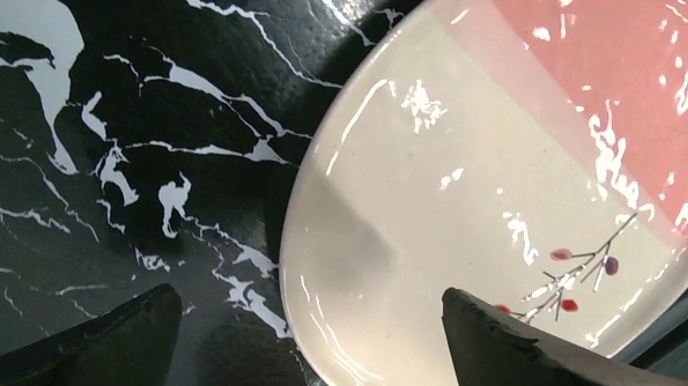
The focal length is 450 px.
(1) Before grasping the white dish @ [501, 138], does the gripper need to go left?
a. Yes b. No
Solution: b.
(2) Approach-axis distance from fingertips to the white dish @ [501, 138], please.
a. 6 centimeters b. 19 centimeters c. 9 centimeters d. 13 centimeters
Solution: a.
